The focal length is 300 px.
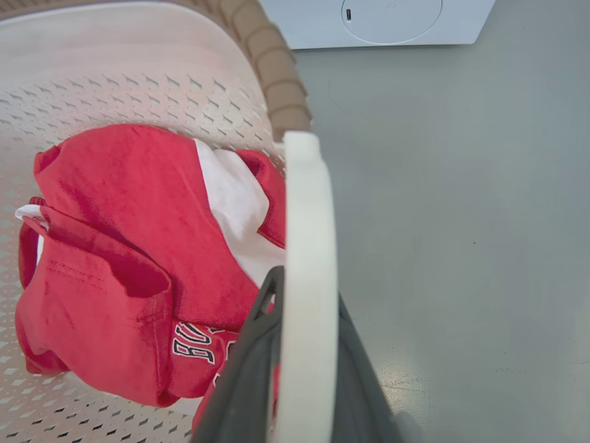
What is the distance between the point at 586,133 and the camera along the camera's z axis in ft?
0.86

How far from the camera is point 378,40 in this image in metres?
0.35

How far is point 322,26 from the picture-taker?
0.34m

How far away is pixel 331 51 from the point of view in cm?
38.2

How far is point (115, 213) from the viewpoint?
17.6cm

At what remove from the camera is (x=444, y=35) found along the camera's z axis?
12.85 inches

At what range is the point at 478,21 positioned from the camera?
0.982 ft
